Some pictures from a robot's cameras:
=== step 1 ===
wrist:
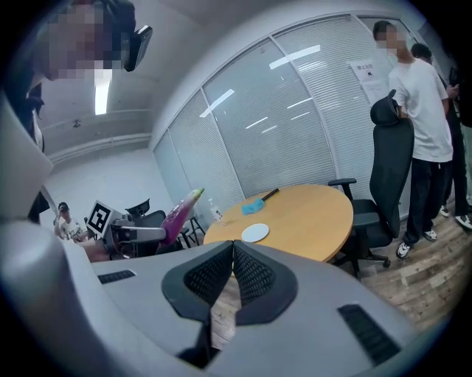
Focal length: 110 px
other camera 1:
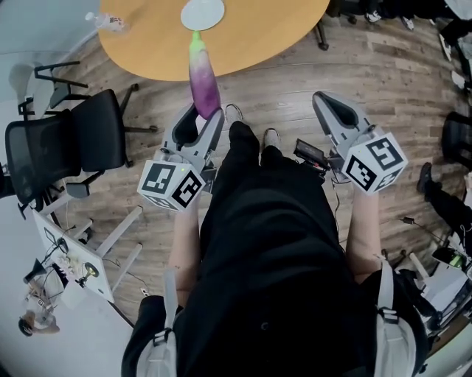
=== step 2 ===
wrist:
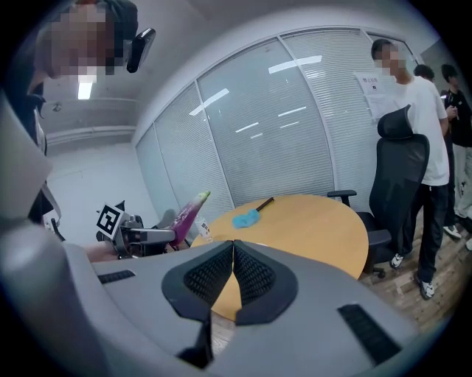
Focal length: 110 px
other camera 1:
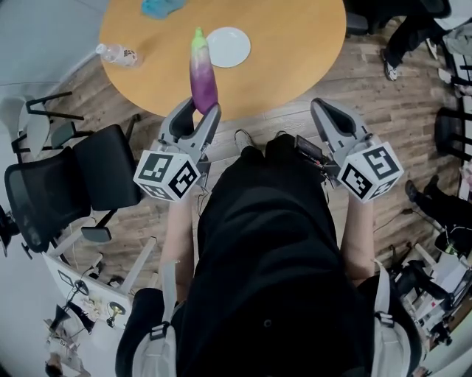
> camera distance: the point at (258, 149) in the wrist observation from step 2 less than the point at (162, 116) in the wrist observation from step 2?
yes
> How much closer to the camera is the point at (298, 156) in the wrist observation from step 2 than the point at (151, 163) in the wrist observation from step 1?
159.6 centimeters
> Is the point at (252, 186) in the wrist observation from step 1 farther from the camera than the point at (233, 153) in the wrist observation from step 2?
yes
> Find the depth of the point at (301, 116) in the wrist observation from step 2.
about 78.4 centimeters
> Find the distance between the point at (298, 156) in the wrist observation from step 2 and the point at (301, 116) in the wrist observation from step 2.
about 35.1 centimeters
